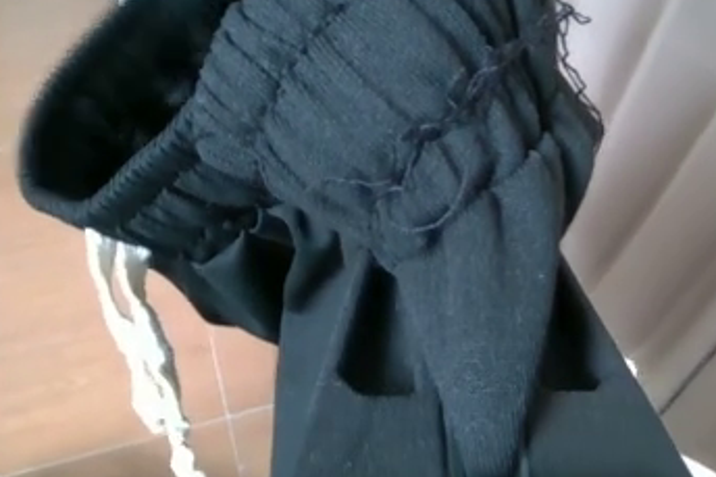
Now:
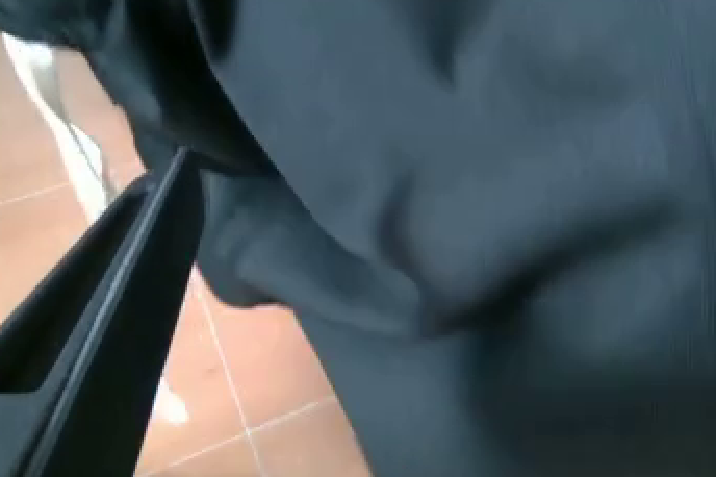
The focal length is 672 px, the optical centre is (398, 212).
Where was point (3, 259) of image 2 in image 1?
[1, 206]
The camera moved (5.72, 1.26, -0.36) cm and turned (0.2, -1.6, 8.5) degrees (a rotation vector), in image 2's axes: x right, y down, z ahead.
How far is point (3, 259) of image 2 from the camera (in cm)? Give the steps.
In image 1: (1, 206)
Lens distortion: small
Corrected for the turn = (1, 206) rotated by (-0.2, 1.6, -8.5) degrees = (29, 265)
Parallax in x = 29 − 3 = 26 px
Pixels from centre = 29 − 398 = -369 px
Depth = (focal length × move right − pixels from centre × move ahead) / parallax = (672 × 5.72 − (-369) × (-0.36)) / 26 = (3843.84 − 132.84) / 26 = 3711 / 26 = 142.7 cm
